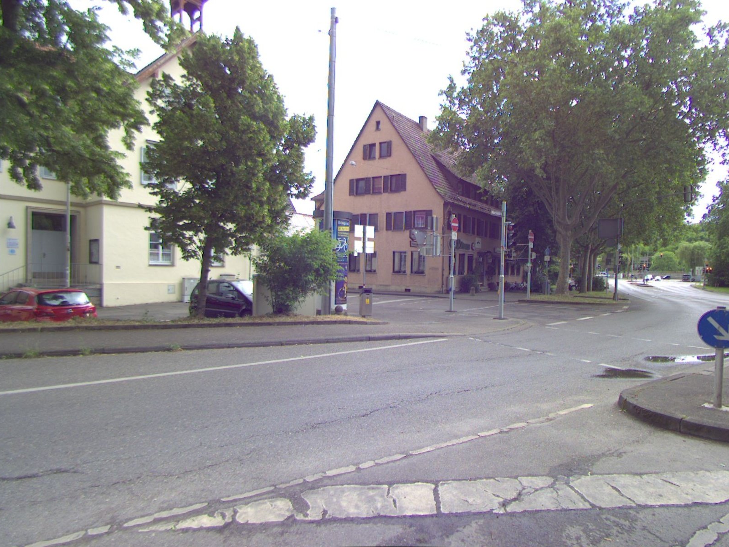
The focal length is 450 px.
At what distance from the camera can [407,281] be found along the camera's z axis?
33811mm

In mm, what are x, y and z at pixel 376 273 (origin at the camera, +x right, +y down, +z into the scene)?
(992, -21, 35480)

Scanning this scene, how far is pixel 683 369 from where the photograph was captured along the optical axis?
6616 millimetres

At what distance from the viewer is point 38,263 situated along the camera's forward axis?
879 inches

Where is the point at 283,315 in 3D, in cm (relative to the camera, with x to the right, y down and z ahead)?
(-205, 103, 1155)

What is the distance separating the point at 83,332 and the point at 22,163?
871 cm

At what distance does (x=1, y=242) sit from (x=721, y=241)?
8691 cm

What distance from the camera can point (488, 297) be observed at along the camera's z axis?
26.2 metres

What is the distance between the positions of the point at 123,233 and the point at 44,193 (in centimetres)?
387

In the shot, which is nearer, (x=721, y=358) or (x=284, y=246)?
(x=721, y=358)

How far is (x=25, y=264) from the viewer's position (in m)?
21.2

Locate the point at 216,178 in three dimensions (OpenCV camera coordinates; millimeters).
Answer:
(-3773, -2331, 11795)

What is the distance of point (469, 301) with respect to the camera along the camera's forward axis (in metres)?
22.9

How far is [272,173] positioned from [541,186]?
22.6m

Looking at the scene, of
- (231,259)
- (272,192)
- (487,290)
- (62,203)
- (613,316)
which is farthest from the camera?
(487,290)

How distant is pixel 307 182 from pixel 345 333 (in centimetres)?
419

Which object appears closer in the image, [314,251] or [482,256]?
[314,251]

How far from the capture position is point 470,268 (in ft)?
119

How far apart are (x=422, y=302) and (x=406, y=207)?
1288 cm

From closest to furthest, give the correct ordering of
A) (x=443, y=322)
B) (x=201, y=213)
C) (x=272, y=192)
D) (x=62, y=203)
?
(x=201, y=213), (x=272, y=192), (x=443, y=322), (x=62, y=203)

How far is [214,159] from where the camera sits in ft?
33.6

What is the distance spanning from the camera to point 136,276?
2223 cm
